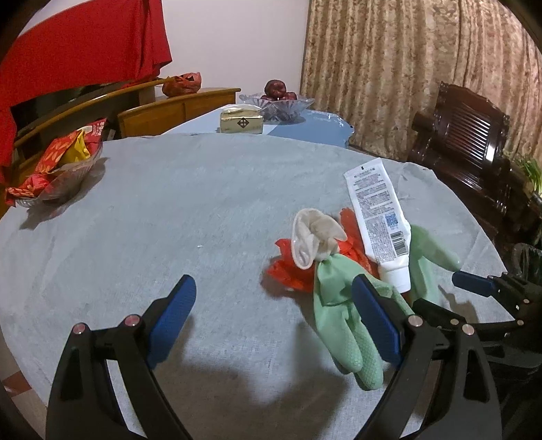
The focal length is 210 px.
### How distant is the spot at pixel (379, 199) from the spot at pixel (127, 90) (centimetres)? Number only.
115.9

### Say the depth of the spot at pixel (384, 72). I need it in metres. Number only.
1.464

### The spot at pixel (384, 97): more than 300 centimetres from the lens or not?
No

